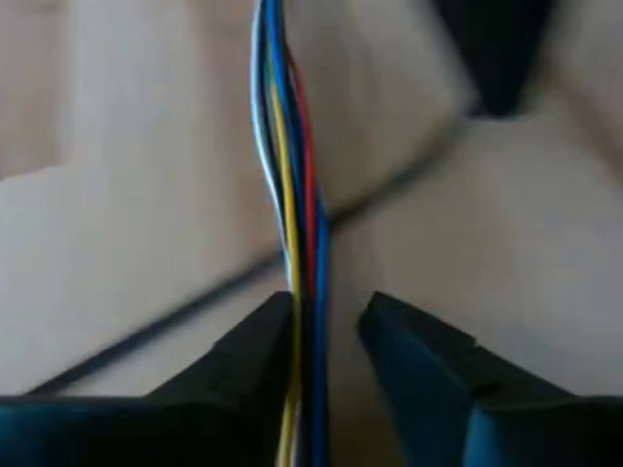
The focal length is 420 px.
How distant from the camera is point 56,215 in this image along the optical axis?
0.136 m

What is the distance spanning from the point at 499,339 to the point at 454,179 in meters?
0.047

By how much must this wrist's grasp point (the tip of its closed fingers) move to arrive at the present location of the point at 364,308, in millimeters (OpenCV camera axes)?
(7, 0, 2)

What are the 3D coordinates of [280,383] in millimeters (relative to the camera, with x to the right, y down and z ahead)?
(-5, 23, 64)

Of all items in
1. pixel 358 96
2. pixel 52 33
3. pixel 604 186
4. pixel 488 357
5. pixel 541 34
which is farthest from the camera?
pixel 52 33

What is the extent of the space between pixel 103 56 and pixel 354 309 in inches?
5.74

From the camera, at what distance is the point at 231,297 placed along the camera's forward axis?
0.383 feet

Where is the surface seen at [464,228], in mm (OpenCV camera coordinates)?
(43, -1, 119)

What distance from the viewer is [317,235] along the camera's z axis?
0.386 ft

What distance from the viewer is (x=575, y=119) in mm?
131

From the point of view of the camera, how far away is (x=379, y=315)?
3.77 inches

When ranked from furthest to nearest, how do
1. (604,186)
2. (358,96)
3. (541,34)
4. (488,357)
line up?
(358,96) → (604,186) → (541,34) → (488,357)

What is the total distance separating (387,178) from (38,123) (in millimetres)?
133

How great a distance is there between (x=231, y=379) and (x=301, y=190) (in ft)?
0.227

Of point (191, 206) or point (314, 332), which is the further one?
point (191, 206)

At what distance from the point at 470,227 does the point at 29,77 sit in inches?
7.07

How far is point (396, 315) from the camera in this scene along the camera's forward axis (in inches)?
3.49

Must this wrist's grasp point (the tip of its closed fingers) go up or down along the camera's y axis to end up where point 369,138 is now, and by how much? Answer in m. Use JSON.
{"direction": "up", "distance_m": 0.051}

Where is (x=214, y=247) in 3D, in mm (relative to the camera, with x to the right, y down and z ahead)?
(-29, 4, 124)

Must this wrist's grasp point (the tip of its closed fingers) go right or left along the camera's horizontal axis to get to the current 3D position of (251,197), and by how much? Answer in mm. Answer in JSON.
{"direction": "left", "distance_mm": 25}

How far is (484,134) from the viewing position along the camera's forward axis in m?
0.132

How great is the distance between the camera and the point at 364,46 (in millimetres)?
154

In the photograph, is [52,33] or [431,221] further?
[52,33]

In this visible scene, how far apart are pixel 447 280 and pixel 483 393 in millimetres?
56

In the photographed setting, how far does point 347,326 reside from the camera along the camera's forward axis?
0.110 metres

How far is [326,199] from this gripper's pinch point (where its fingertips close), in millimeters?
35
